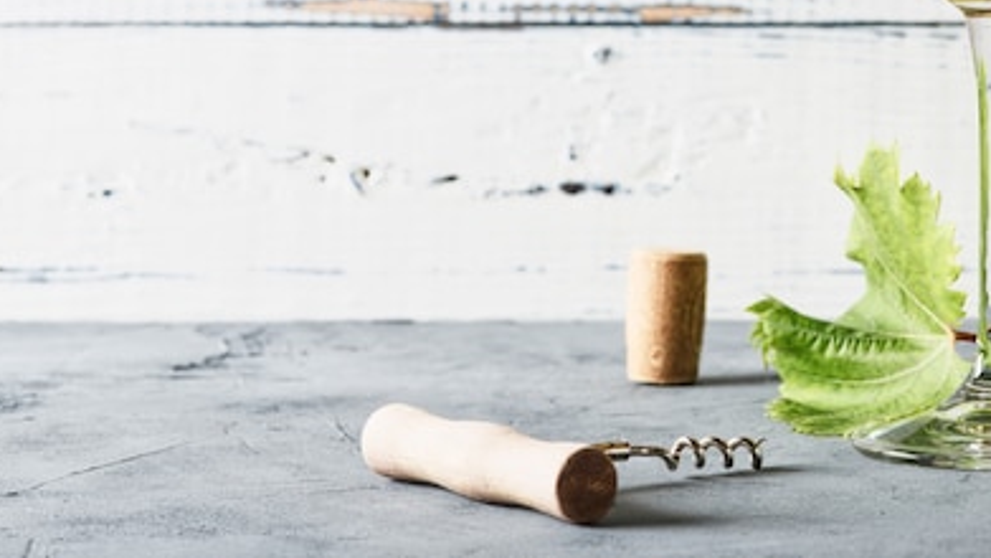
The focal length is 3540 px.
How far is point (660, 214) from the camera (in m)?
1.234
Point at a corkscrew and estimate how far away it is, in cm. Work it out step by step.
Location: (523, 460)
Edges: (361, 450), (761, 465)
Size in pixels = sqrt((761 - 361)^2 + (465 - 450)^2) = 400 px
Physical size: about 9.7 cm
Distance = focal length * physical size / size in pixels = 3540 * 9.7 / 400 = 85.8 cm
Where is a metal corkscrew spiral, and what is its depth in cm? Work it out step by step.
Location: (690, 450)
Edges: (594, 445), (761, 450)
Size in pixels = sqrt((761 - 594)^2 + (450 - 445)^2) = 167 px
Physical size: about 4.3 cm
Distance = focal length * physical size / size in pixels = 3540 * 4.3 / 167 = 91.1 cm
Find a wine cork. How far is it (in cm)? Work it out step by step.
Location: (665, 315)
Edges: (660, 384), (670, 249)
Size in pixels = sqrt((670 - 660)^2 + (384 - 249)^2) = 135 px
Physical size: about 4.0 cm
Distance = focal length * physical size / size in pixels = 3540 * 4.0 / 135 = 104.9 cm
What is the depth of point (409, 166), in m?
1.230
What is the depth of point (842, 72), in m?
1.224
